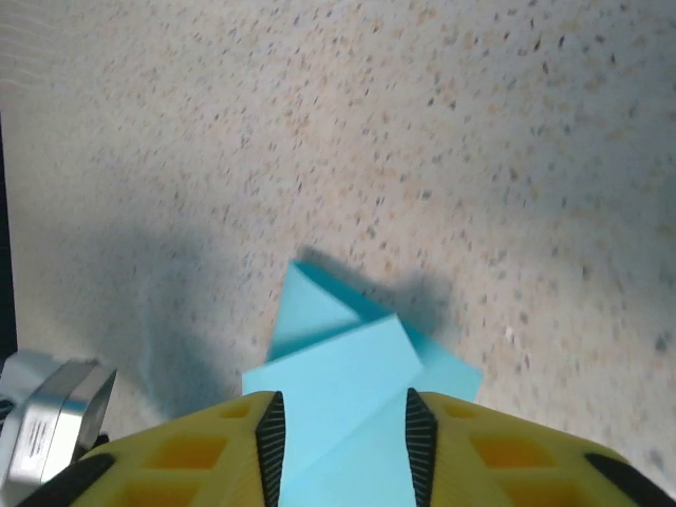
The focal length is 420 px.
The camera is separated from the folded paper @ (338, 364) by 16.0 cm.
In this image, the depth of the spot at pixel (280, 90) is roughly 19.3 cm.
Of the two, the spot at pixel (161, 97) and the spot at pixel (485, 324), the farther is the spot at pixel (161, 97).
